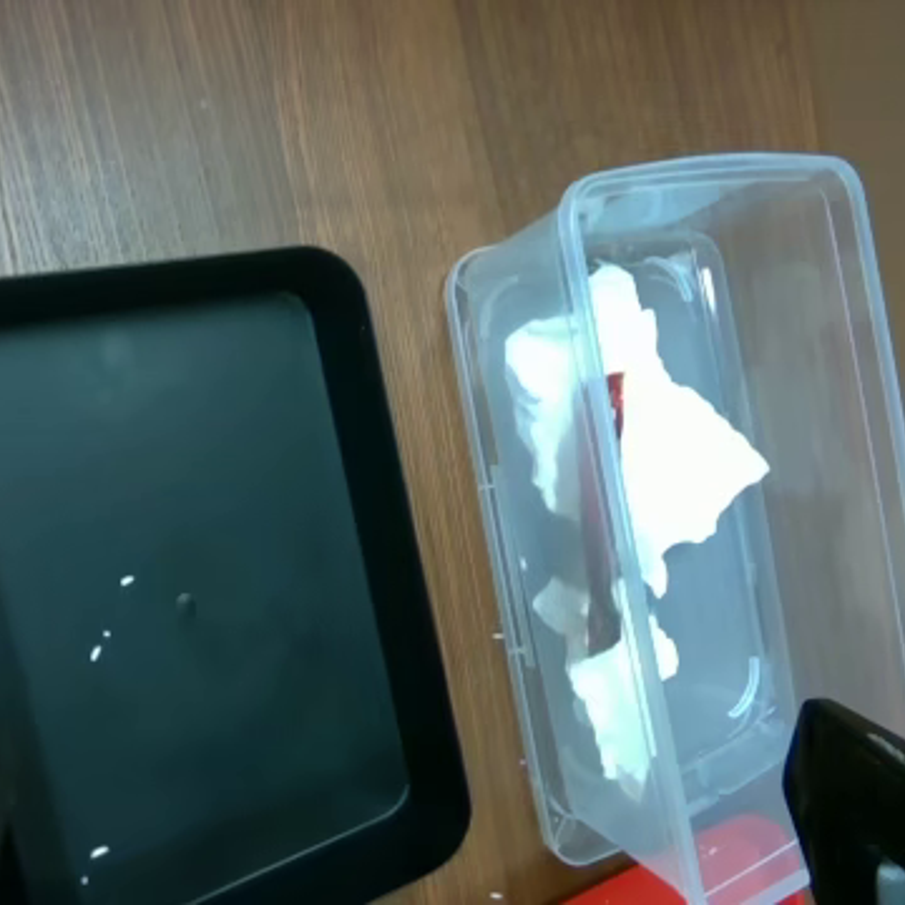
How far is the black tray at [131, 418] from the end effector fingertips, in centimeters?
The fingertips are 27.2 cm from the black tray.

